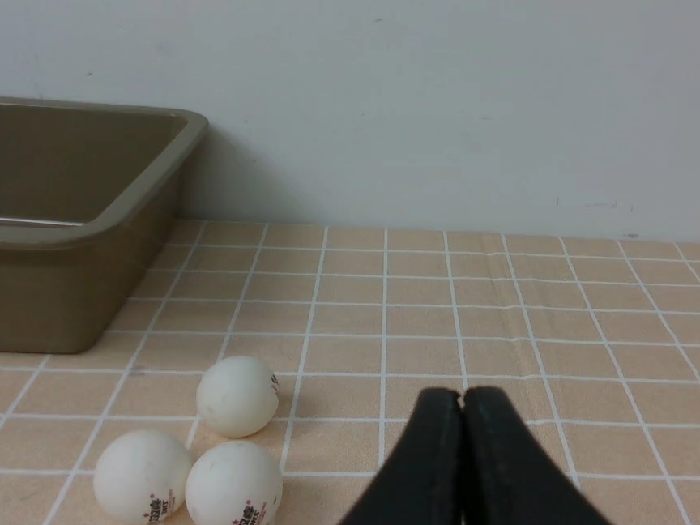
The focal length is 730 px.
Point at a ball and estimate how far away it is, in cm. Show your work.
Pixel: (142, 467)
Edges: (95, 466), (185, 486)
Size in the image = √((185 - 95)² + (486 - 466)²) = 92 px
True size ≈ 3.7 cm
Distance = focal length · true size / size in the image = 730 · 3.7 / 92 = 29.4 cm
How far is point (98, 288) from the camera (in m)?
0.406
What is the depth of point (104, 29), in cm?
52.8
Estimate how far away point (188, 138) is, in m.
0.497
